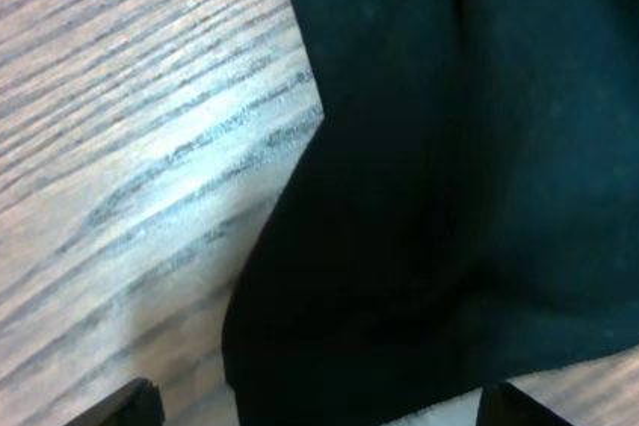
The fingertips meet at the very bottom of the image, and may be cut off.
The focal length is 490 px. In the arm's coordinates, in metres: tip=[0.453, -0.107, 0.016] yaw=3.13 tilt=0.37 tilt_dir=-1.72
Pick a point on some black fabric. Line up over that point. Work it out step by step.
Black fabric: pixel (543, 197)
Spot straight below the gripper: (314, 374)
Offset right in the image ≈ 0.051 m
Offset up in the image ≈ 0.042 m
Image right, in the arm's axes = (cos(yaw), sin(yaw)) = (cos(3.13), sin(3.13)) = (-1.000, 0.012)
Image up, in the arm's axes = (-sin(yaw), cos(yaw)) = (-0.012, -1.000)
Move = offset right × image right + offset up × image up = 0.051 × (-1.000, 0.012) + 0.042 × (-0.012, -1.000) = (-0.052, -0.041) m
Goal = tip + move = (0.453, -0.107) + (-0.052, -0.041) = (0.401, -0.148) m
Distance to move = √((-0.052)² + (-0.041)²) = 0.066 m
Lined up already (within 0.02 m)? 0.066 ≥ 0.02, so no
